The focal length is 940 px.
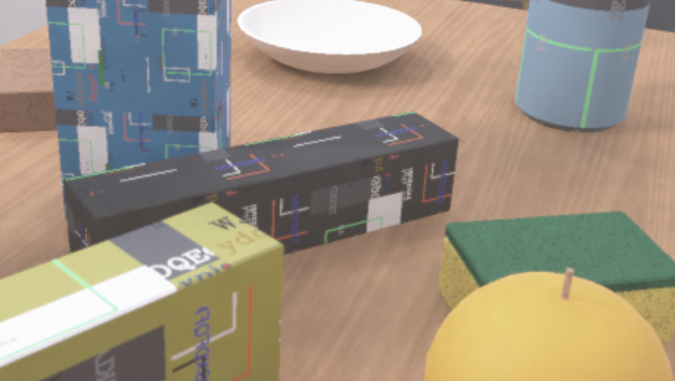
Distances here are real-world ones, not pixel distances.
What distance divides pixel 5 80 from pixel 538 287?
15.20 inches

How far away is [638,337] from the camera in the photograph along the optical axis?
11.38 inches

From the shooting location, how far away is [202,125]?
1.478 ft

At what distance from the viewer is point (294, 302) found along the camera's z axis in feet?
1.377

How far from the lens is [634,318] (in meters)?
0.297

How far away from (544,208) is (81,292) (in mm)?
310

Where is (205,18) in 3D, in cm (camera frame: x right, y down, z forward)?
(-5.9, -7.8, 42.7)

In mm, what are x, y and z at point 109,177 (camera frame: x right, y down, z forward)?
(-101, -6, 423)

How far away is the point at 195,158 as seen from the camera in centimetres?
44.5

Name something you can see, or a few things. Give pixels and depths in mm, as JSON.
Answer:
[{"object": "jar", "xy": [588, 8], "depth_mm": 569}, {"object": "box", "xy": [282, 184], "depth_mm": 436}, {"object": "bowl", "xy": [329, 34], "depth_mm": 745}]

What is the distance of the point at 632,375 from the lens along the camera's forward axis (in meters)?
0.279

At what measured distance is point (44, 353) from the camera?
0.806ft

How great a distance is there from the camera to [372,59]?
0.652 metres
